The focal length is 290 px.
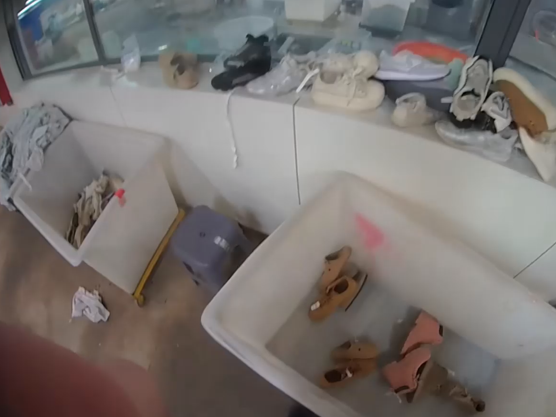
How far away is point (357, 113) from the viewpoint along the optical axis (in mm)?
933

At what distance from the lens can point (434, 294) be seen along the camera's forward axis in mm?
1051

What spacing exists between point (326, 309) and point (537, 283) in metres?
1.204

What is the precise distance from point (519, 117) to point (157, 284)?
2.187 meters

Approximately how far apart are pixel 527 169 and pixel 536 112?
220 mm

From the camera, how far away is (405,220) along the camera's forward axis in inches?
41.22

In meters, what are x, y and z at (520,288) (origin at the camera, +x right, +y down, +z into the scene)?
(0.885, 0.303, 0.780)

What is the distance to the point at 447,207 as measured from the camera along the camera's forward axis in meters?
0.902

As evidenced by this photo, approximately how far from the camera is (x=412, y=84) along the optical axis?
0.879 m

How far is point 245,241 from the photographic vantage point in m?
1.681

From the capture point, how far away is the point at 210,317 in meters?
0.869

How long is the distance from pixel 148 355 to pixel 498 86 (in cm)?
225.8

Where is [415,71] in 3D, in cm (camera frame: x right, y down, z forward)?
(42.7, -47.5, 82.5)

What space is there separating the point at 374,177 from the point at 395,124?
23.5 cm

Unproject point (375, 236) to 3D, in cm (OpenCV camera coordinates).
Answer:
(41.6, 11.8, 119.3)

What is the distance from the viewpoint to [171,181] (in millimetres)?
1878

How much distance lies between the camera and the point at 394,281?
3.920 feet
